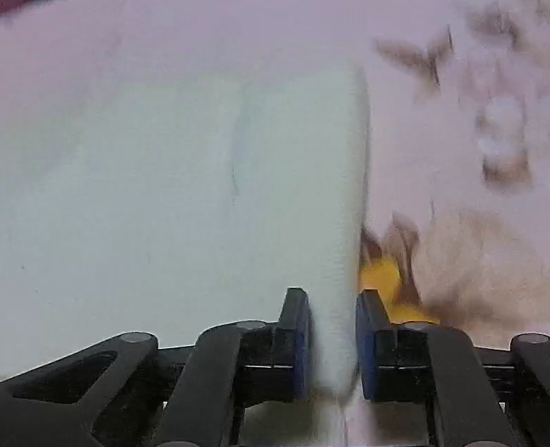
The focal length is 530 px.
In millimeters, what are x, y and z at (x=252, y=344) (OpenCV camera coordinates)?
(-5, 23, 99)

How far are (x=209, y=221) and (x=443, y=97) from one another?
5.11 inches

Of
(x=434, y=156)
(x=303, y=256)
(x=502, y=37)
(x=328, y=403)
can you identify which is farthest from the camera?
(x=502, y=37)

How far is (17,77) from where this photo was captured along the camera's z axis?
360mm

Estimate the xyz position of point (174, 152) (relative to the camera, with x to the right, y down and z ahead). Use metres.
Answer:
(-0.050, -0.034, 0.255)

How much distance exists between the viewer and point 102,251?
0.223 meters

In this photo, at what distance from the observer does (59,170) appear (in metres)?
0.268

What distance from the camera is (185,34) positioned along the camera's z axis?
0.340m

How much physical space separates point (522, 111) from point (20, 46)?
392mm

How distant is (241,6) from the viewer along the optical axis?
35.3 centimetres

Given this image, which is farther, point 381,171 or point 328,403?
point 381,171

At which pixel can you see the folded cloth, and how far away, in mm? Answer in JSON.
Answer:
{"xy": [121, 217], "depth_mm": 234}

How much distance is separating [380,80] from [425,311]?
0.460 ft

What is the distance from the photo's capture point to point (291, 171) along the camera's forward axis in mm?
228

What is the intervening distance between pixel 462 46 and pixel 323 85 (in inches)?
3.31

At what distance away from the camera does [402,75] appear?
0.873 feet

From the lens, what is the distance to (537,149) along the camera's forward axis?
21.0 centimetres

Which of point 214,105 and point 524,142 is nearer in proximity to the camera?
point 524,142
